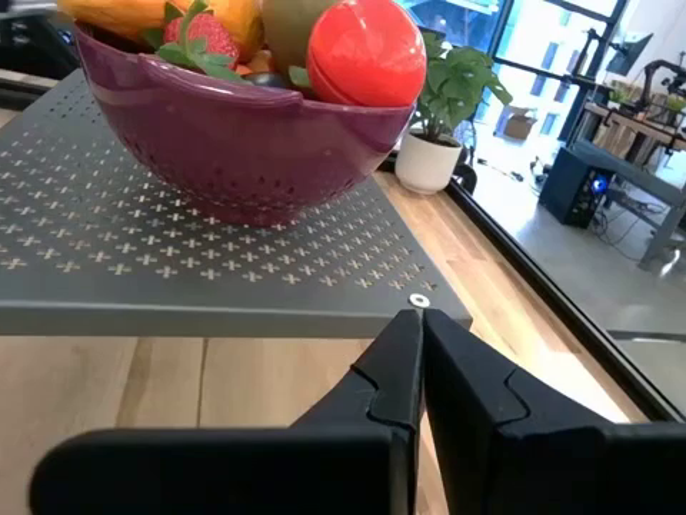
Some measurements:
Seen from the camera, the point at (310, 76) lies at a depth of 199 millimetres.
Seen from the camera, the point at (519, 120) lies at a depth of 4763 millimetres.
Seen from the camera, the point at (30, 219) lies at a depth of 193 millimetres.
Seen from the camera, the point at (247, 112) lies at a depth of 153 millimetres.
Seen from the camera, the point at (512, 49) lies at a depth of 4302 millimetres.
